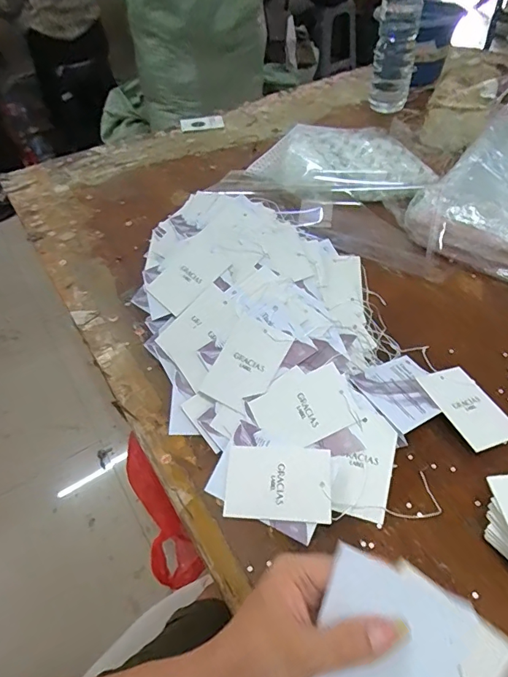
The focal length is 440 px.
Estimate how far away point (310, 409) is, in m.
0.410
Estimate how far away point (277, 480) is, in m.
0.383
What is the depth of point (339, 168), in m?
0.729
